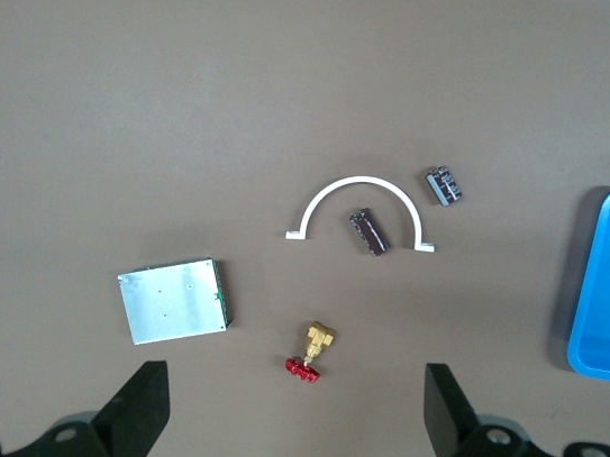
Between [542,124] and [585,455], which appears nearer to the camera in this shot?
[585,455]

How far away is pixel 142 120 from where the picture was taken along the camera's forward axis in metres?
0.598

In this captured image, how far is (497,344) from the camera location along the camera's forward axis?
60.9 cm

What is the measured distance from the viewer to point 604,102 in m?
0.559

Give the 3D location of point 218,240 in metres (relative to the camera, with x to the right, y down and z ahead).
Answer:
(-0.120, 0.017, 0.613)

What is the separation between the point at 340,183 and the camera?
57.6cm

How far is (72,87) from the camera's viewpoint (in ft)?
1.961

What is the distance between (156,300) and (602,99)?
0.654 metres

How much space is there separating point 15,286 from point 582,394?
83.2cm

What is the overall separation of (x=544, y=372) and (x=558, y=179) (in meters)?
0.276

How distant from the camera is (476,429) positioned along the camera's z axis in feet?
0.361

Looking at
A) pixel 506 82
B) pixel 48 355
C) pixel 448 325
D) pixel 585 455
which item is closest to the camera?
pixel 585 455

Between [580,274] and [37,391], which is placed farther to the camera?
[37,391]

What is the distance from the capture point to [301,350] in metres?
0.627

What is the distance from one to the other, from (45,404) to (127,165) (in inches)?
14.89

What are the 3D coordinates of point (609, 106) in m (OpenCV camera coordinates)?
(0.408, -0.164, 0.559)

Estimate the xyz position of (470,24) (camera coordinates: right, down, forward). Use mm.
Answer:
(217, -269, 556)

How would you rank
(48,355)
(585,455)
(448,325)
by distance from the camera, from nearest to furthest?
1. (585,455)
2. (448,325)
3. (48,355)

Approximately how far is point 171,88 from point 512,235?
507 millimetres

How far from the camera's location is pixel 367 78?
573mm

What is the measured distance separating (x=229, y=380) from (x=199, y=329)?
0.102 metres

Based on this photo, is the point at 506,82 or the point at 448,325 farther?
the point at 448,325

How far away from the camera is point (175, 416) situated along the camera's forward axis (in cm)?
65.1
